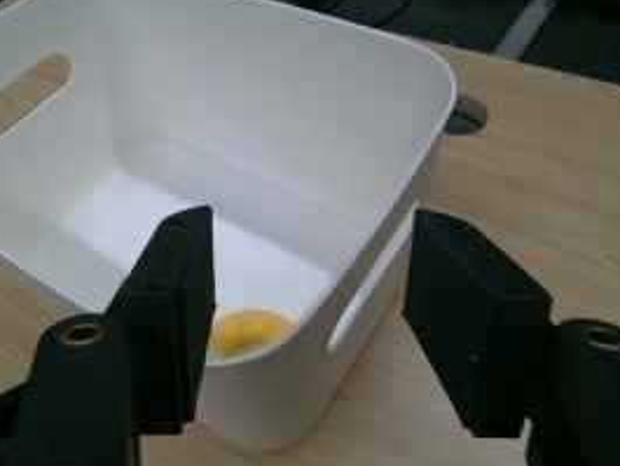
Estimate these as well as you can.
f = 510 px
Q: From the camera, how far is the bin at pixel (162, 80)?
1) 167 millimeters
2) 365 millimeters
A: 2
Q: closest to cam between point (553, 144) and point (487, 286)?
1) point (553, 144)
2) point (487, 286)
A: 2
Q: Who is nearer to the camera, point (111, 211) or point (99, 364)?
1) point (99, 364)
2) point (111, 211)
A: 1
Q: Let me know the depth of point (565, 69).
1) 1401 millimeters
2) 694 millimeters
A: 1
Q: distance camera point (487, 148)
1) 399 millimeters
2) 248 millimeters
A: 1
Q: How far is point (186, 195) from where the picture was taken?
1) 380 millimeters
2) 221 millimeters
A: 1
